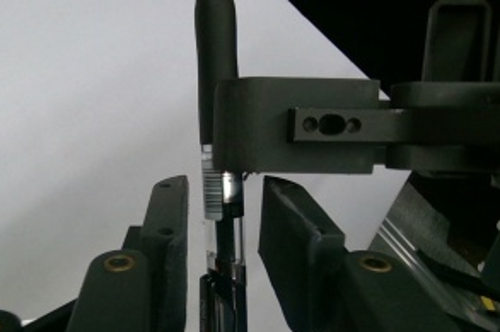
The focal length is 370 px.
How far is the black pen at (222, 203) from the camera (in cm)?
10.7
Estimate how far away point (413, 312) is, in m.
0.057
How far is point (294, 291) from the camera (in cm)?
8.3
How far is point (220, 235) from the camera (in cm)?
10.4
